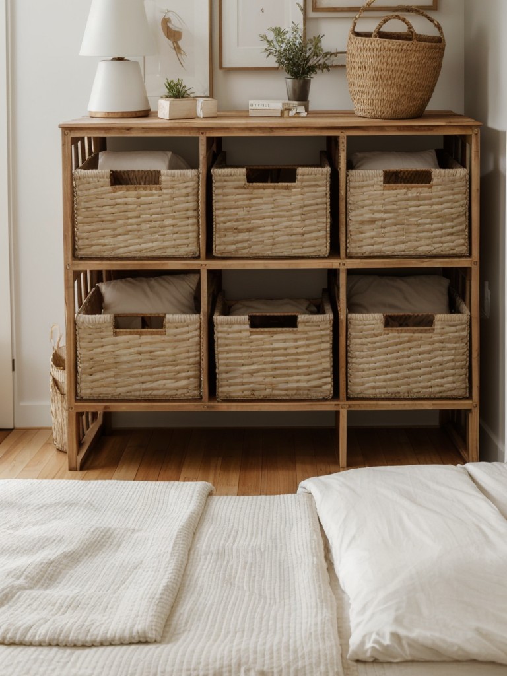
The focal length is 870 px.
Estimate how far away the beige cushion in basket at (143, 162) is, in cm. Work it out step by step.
Opposite edges: (98, 161), (184, 161)
True size ≈ 29.7 cm
Size in the image = 184 - 98 = 86 px
Distance from the camera = focal length · true size / size in the image = 870 · 29.7 / 86 = 300.5 cm
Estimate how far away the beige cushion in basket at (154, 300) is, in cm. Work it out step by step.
Opposite edges: (102, 305), (197, 297)
True size ≈ 33.7 cm
Size in the image = √((197 - 102)² + (305 - 297)²) = 95 px
Distance from the camera = focal length · true size / size in the image = 870 · 33.7 / 95 = 308.6 cm
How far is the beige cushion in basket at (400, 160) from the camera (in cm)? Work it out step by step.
Opposite edges: (349, 162), (437, 159)
True size ≈ 30.1 cm
Size in the image = √((437 - 349)² + (162 - 159)²) = 88 px
Distance from the camera = focal length · true size / size in the image = 870 · 30.1 / 88 = 297.6 cm
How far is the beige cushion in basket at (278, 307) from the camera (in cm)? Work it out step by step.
Opposite edges: (230, 307), (316, 306)
True size ≈ 31.5 cm
Size in the image = √((316 - 230)² + (307 - 306)²) = 86 px
Distance from the camera = focal length · true size / size in the image = 870 · 31.5 / 86 = 318.7 cm
